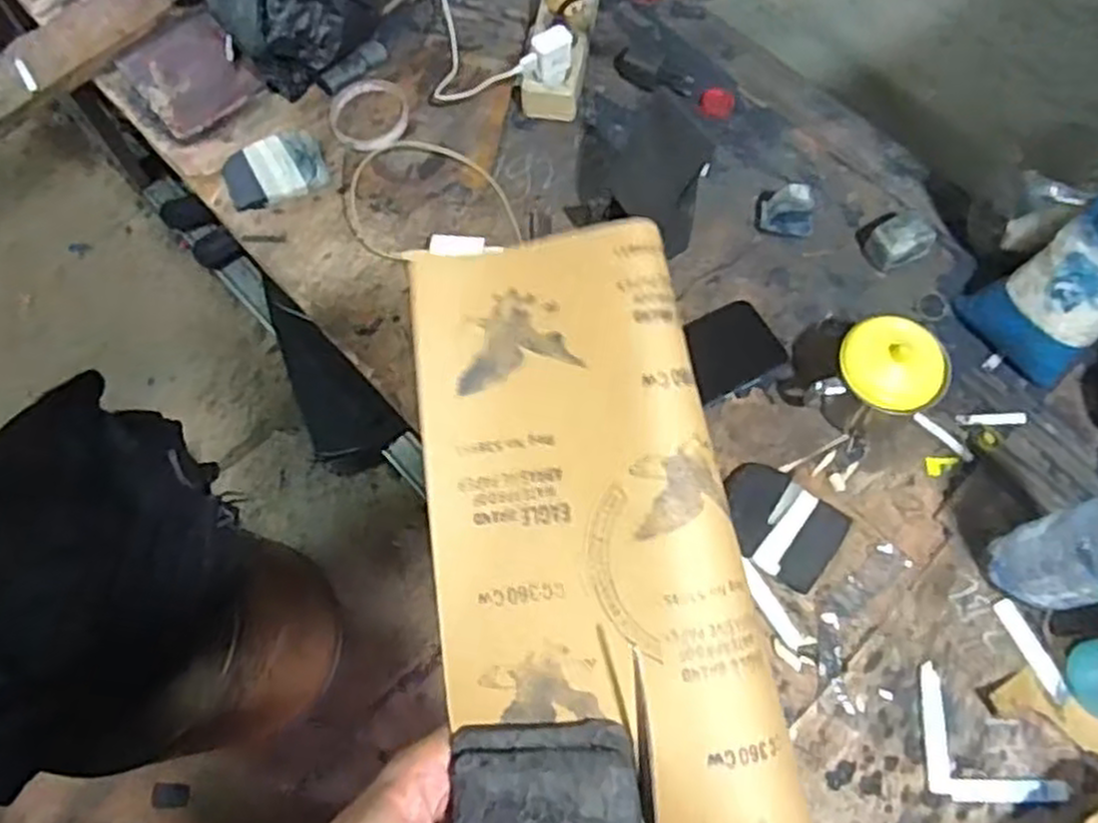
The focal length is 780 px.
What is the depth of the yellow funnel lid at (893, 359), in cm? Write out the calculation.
Edge pixels: (837, 366), (950, 366)
Real size: about 9.0 cm
Apparent size = 950 - 837 = 113 px
Depth = focal length * real size / apparent size = 780 * 9.0 / 113 = 62.1 cm
